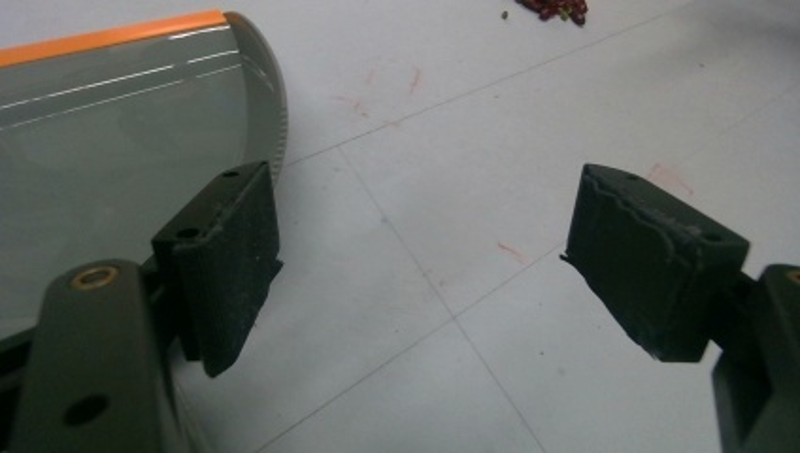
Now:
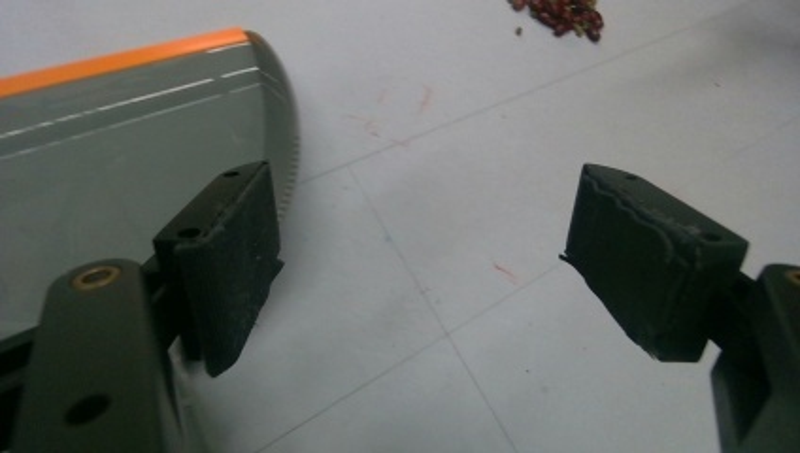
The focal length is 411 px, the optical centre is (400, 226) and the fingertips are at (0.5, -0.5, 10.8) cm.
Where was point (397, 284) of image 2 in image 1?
[396, 266]
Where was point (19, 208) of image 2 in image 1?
out of view
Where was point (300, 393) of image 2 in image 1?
[299, 387]
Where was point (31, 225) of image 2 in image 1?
out of view
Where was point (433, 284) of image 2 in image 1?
[435, 265]
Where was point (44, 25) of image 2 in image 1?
out of view
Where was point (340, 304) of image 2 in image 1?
[337, 290]
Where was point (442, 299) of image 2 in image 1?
[446, 281]
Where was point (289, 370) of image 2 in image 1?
[286, 363]
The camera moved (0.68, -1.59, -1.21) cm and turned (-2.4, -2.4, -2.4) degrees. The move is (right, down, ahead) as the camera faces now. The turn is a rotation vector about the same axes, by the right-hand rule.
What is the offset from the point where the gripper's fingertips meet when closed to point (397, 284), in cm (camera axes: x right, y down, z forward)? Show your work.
Same point in image 1: (396, 266)
Lens distortion: small
With the camera's turn undone = (396, 266) rotated by (2.4, 2.4, 2.4) degrees = (412, 249)
Shift in y = 249 - 284 = -35 px
Pixels from centre = 249 - 226 = 23 px
Depth = (focal length * move down - pixels from centre * move ahead) / shift = (411 * (-1.59) - 23 * (-1.21)) / (-35) = (-653.49 - (-27.83)) / (-35) = -625.66 / (-35) = 17.9 cm
Right of the camera = (x - centre x) * depth / focal length = (397 - 400) * 17.9 / 411 = -0.1 cm
Down from the camera = (y - centre y) * depth / focal length = (284 - 226) * 17.9 / 411 = 2.5 cm
From the fingertips = (right, down, depth) - fingertips = (-0.1, 2.5, 17.9) - (0.5, -0.5, 10.8) = (-0.6, 3.0, 7.1) cm
Would the fingertips close on that exact spot? no
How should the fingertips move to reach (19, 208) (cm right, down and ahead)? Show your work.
Same point in image 1: out of view, so can't triangulate
Depth: about 16.5 cm
Right of the camera = (x - centre x) * depth / focal length = (19 - 400) * 16.5 / 411 = -15.3 cm
Down from the camera = (y - centre y) * depth / focal length = (208 - 226) * 16.5 / 411 = -0.7 cm
From the fingertips = (right, down, depth) - fingertips = (-15.3, -0.7, 16.5) - (0.5, -0.5, 10.8) = (-15.8, -0.2, 5.7) cm
Would the fingertips close on that exact spot? no
